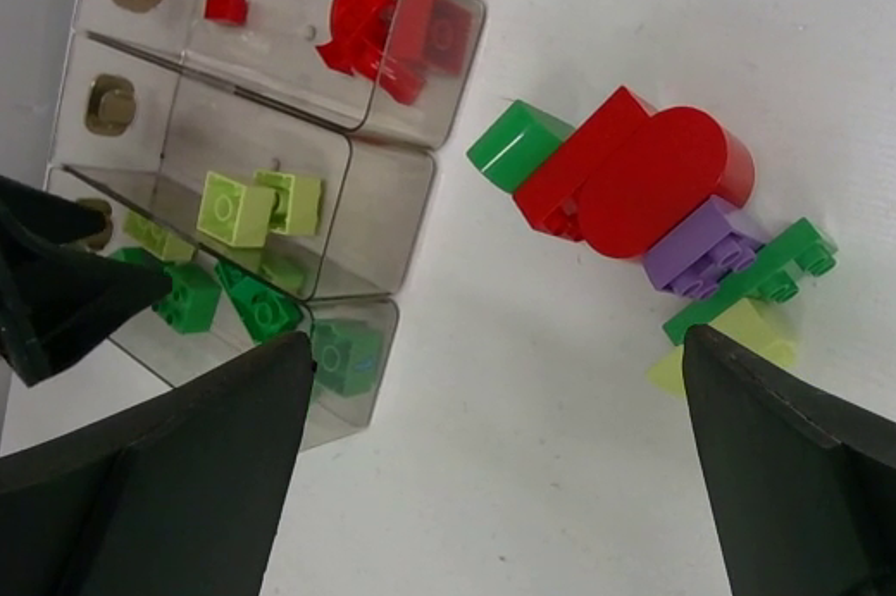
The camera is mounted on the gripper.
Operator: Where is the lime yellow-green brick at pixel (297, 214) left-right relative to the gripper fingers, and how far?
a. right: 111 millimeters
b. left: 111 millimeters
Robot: b
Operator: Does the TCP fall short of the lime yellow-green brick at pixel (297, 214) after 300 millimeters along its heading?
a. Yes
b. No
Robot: b
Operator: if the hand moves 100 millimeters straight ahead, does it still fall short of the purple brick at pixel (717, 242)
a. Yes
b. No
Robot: b
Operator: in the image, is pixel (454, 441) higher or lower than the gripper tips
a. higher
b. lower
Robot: b
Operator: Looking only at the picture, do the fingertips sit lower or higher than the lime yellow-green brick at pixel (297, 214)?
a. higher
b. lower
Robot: b
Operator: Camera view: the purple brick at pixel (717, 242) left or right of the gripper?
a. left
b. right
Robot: b
